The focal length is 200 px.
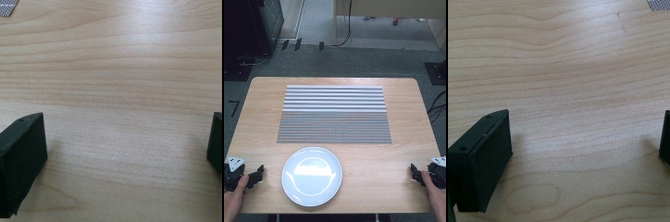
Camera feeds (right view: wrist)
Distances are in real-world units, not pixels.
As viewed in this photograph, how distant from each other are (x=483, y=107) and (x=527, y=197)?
0.182 feet

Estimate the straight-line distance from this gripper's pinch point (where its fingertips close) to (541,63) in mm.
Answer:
49

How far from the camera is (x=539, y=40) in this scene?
13.9 centimetres

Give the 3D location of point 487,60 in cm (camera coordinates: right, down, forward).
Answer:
(-4.6, -3.3, 13.2)

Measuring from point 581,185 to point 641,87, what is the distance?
67 mm

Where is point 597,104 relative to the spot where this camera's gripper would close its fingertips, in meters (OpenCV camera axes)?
(0.007, -0.011, 0.001)

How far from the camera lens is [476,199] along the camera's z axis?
6.6 centimetres

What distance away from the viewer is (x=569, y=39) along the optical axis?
13.8 centimetres

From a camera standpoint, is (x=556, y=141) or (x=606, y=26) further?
(x=606, y=26)

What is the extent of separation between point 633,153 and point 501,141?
0.07 metres

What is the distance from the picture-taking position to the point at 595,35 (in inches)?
5.47

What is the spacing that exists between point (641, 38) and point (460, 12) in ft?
0.45

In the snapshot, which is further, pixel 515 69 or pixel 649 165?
pixel 515 69

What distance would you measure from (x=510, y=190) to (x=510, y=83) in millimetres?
61

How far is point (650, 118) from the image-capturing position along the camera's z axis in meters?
0.11

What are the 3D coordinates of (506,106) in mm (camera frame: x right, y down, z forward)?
(-30, -2, 116)

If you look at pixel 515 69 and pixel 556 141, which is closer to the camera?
pixel 556 141

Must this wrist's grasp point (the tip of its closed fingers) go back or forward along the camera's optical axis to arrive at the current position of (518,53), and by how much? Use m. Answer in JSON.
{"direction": "forward", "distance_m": 0.021}

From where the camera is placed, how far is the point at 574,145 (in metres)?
0.10

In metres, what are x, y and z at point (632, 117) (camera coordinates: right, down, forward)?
(0.041, 0.004, 0.110)

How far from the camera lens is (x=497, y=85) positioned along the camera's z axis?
0.12 meters

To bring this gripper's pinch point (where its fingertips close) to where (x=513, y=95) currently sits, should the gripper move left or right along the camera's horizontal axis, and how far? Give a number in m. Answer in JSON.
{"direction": "left", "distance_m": 0.042}

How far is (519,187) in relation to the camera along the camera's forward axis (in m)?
0.10

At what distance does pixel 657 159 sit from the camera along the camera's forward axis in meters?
0.10

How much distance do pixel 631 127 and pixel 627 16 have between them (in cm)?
9.0

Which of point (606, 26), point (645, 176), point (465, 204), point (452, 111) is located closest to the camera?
point (465, 204)

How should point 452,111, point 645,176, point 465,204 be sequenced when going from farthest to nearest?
point 452,111 > point 645,176 > point 465,204
